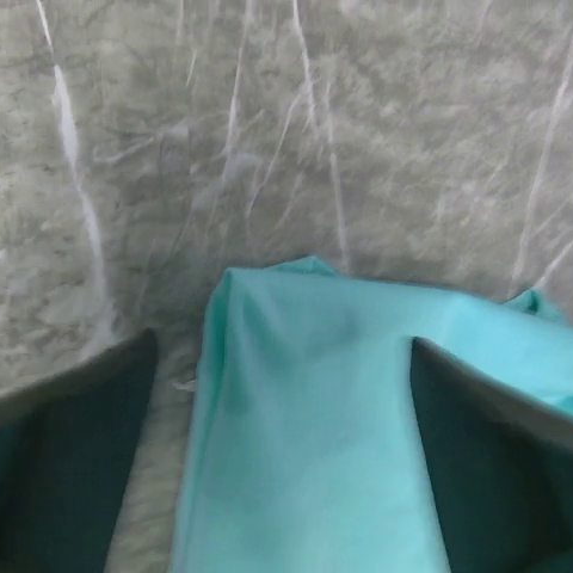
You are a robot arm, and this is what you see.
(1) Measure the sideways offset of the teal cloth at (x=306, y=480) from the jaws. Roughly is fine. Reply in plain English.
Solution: Approximately 9 millimeters right.
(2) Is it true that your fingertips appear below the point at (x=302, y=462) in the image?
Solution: No.
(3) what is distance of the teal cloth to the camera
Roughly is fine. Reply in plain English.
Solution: I'd estimate 199 millimeters.
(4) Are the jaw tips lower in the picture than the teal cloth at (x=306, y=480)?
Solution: No.
